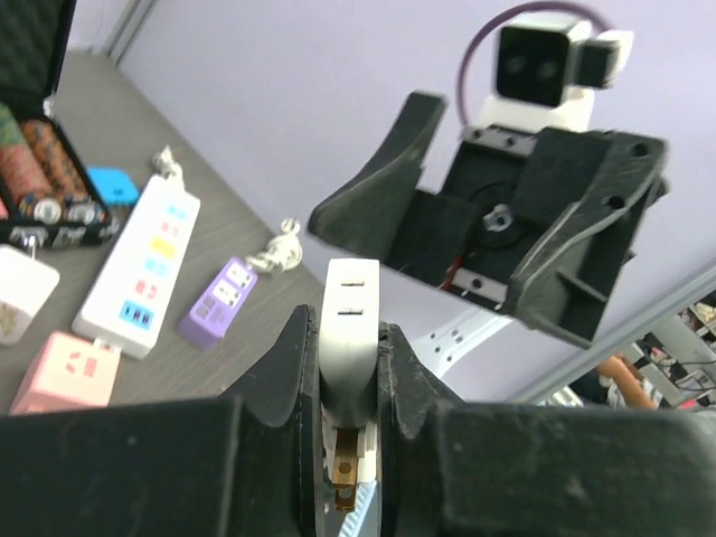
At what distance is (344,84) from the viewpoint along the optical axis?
84.1 cm

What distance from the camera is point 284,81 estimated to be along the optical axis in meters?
0.87

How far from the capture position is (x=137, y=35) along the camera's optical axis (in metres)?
0.92

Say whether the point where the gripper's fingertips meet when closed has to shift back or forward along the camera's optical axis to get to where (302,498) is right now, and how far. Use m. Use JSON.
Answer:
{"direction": "back", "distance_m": 0.091}

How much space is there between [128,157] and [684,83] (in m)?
0.83

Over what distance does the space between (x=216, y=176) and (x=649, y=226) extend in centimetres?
74.3

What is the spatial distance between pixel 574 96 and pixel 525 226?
0.08 metres

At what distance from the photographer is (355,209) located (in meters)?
0.23

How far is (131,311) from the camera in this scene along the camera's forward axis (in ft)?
1.69

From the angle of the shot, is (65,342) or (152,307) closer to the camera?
(65,342)

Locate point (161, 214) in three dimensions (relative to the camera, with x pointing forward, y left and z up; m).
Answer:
(0.658, 0.266, 0.074)

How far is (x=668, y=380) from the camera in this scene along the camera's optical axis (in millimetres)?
1018

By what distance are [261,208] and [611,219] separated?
0.82m

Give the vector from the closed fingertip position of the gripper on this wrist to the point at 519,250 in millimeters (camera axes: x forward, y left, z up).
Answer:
(108, -88, 29)

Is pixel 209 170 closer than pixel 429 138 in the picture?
No

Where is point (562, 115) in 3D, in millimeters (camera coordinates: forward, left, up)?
(265, -113, 84)

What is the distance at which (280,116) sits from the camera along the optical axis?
0.89 metres

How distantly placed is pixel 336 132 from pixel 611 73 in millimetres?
662

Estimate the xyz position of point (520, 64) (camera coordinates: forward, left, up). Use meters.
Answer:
(0.264, -0.090, 0.112)

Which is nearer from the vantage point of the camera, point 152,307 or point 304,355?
point 304,355

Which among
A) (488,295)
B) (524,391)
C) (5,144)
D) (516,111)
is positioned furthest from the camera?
(524,391)

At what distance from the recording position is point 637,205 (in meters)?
0.22

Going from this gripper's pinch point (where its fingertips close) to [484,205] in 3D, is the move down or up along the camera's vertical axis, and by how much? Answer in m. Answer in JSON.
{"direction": "up", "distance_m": 0.054}

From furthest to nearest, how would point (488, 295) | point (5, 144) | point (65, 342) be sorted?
point (5, 144)
point (65, 342)
point (488, 295)

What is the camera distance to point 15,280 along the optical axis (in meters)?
0.42

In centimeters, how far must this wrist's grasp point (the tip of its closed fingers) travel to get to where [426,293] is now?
77.4

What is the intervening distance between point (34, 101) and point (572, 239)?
68.1cm
